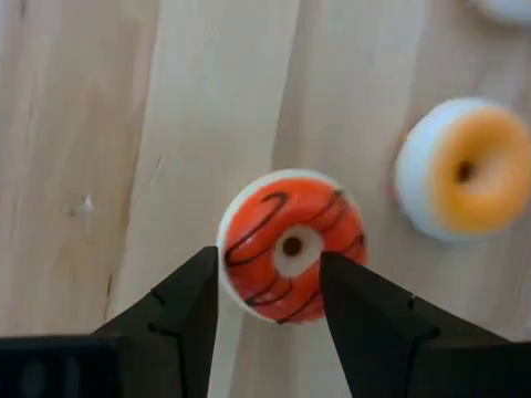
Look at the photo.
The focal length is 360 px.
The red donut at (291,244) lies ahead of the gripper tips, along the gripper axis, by 1.0 cm.
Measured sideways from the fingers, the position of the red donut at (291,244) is 0.6 cm right.
